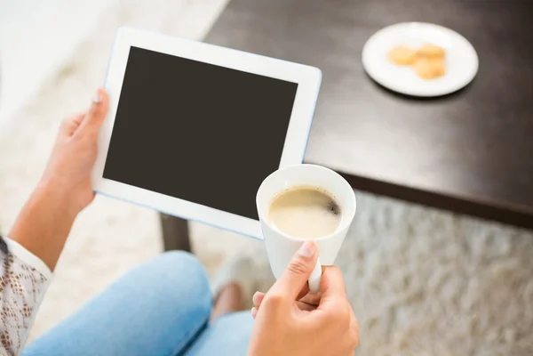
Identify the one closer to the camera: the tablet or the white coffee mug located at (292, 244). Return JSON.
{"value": "white coffee mug"}
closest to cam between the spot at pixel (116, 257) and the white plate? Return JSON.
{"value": "white plate"}
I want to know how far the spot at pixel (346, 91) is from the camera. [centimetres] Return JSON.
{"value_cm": 109.4}
